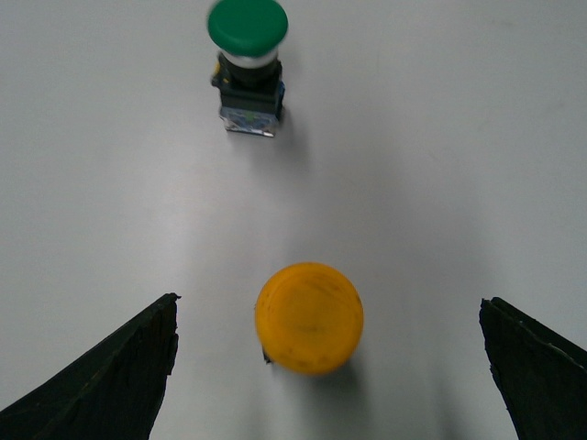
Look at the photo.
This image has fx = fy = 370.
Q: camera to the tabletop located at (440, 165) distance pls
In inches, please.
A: 9.2 inches.
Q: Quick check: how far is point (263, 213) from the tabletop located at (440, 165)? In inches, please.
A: 4.6 inches.
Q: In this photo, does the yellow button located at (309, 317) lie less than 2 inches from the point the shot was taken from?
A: No.
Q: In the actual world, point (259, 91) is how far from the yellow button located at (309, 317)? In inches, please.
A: 5.1 inches.
